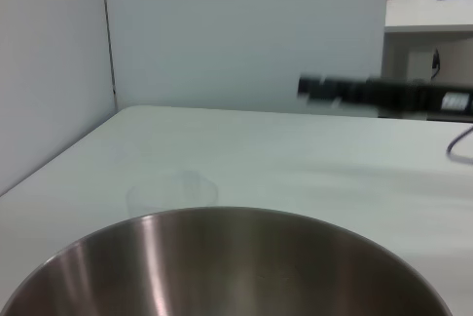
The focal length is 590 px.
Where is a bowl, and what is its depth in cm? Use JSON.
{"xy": [291, 289], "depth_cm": 38.2}
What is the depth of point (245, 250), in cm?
39.5
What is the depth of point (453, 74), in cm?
171.3
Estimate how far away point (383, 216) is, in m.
0.559
